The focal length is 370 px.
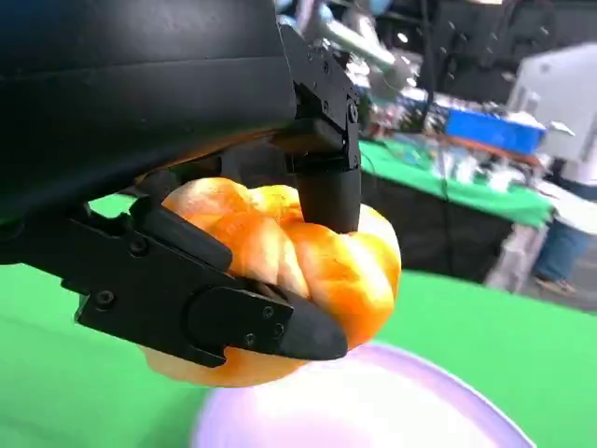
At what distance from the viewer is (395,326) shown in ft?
1.20

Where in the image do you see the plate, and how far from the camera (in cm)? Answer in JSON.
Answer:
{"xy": [373, 411], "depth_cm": 24.5}

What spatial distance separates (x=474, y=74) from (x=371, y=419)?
2.89 meters

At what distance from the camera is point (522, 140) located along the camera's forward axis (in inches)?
37.28

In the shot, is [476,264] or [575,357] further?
[476,264]

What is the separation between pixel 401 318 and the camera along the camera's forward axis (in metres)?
0.38

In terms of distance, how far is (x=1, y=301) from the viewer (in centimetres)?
27.9

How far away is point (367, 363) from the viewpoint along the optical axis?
272mm

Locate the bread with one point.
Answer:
(317, 271)

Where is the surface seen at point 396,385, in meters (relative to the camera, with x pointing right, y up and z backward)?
(0.067, -0.115, -0.263)

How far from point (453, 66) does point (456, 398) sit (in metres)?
2.85

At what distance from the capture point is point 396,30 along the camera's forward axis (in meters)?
2.86

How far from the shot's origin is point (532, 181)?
1.07m

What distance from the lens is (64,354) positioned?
9.59 inches

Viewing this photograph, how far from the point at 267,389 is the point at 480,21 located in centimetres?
302.2

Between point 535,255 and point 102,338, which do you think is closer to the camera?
point 102,338

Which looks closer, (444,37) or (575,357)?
(575,357)

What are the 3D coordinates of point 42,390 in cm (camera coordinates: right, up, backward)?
(-15.4, -9.8, -21.4)

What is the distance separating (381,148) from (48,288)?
3.228ft
